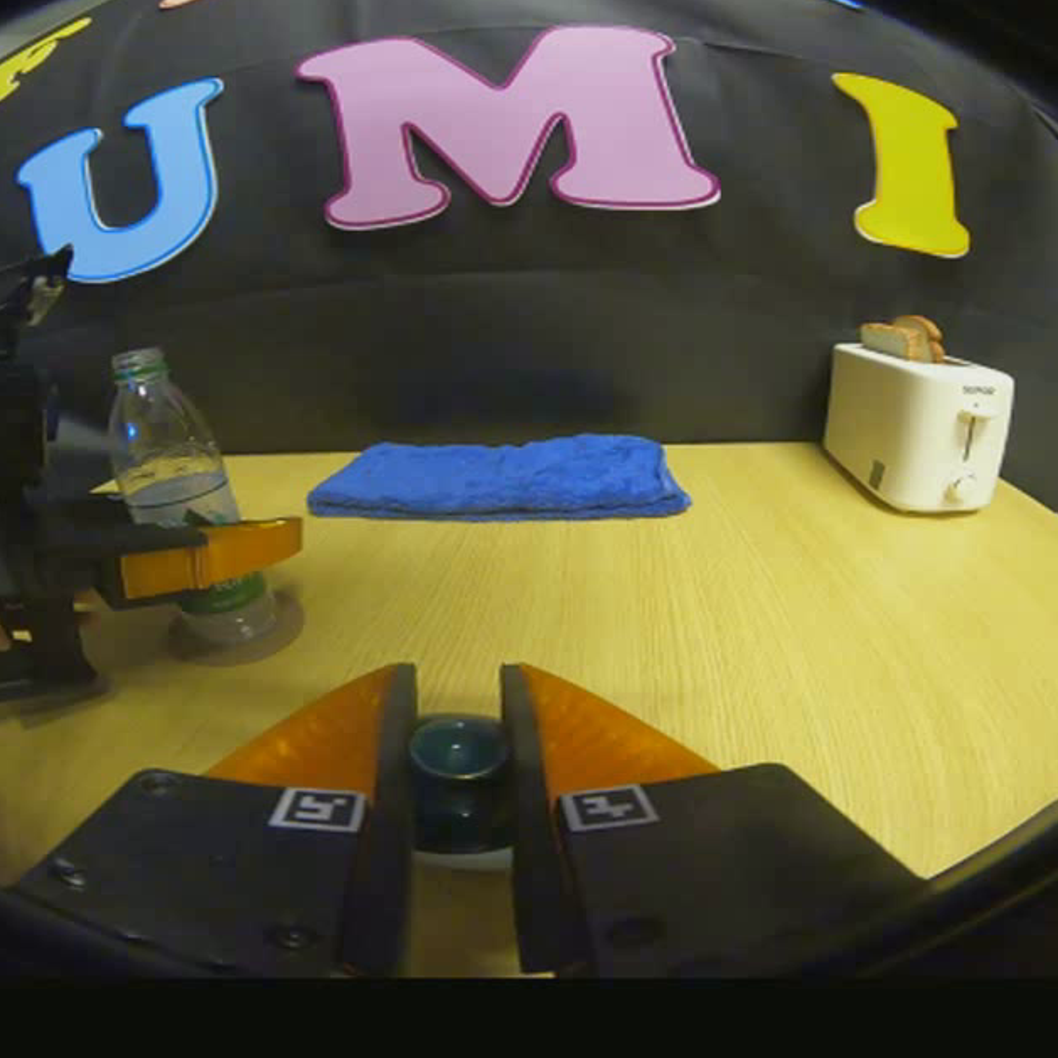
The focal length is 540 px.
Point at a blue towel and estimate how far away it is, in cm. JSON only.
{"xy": [590, 474], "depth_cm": 54.2}
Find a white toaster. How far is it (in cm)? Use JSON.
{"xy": [903, 452], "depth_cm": 37.2}
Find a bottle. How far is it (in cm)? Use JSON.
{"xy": [170, 474], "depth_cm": 27.1}
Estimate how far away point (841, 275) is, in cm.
46.2
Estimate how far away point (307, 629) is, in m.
0.369
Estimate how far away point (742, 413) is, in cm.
60.0
